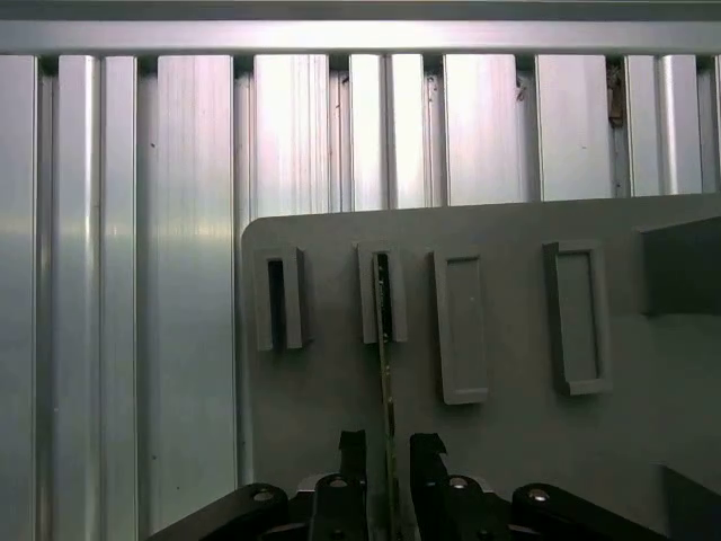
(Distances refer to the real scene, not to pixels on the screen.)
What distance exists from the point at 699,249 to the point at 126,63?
0.230 m

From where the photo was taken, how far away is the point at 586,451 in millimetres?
175

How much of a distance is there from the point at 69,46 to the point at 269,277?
134mm

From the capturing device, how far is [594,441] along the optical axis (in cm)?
17.5

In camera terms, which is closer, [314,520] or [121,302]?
[314,520]

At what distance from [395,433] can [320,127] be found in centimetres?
12.7

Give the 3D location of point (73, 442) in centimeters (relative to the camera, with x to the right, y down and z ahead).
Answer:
(-11.4, 6.6, 17.7)

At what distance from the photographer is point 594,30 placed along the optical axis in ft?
0.625

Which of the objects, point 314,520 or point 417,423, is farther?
point 417,423

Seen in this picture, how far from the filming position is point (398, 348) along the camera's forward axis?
0.174 meters

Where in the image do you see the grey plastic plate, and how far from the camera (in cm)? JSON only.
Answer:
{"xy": [518, 451], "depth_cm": 17.4}

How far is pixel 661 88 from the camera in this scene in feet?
0.630

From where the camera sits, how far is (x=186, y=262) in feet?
0.596

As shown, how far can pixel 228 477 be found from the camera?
0.178 metres

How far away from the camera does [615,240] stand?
0.587 feet

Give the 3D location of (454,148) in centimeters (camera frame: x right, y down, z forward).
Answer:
(4.0, -5.4, 18.7)

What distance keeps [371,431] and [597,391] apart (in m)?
0.086

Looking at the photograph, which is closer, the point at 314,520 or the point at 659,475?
the point at 314,520
